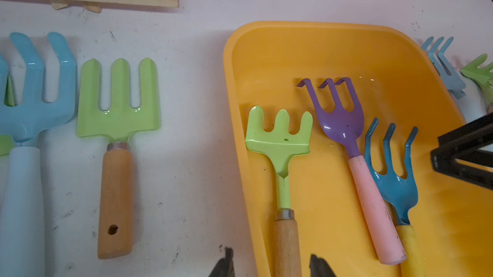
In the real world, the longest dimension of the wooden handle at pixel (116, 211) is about 8.1 centimeters.
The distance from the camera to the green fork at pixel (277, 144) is 25.2 centimeters.
